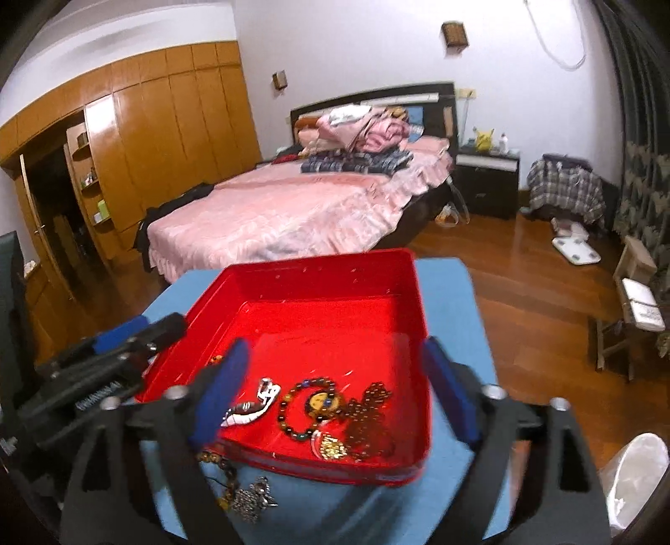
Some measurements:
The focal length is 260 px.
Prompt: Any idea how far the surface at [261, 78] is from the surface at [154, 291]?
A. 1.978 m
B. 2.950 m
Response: B.

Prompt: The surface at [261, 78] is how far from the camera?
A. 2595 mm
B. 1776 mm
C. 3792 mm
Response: A.

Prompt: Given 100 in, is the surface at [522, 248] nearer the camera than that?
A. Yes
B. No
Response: A.

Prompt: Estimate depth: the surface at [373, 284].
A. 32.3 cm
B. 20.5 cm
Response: A.

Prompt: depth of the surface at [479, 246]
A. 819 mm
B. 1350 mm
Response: B.

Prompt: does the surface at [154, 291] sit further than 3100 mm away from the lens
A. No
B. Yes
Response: A.

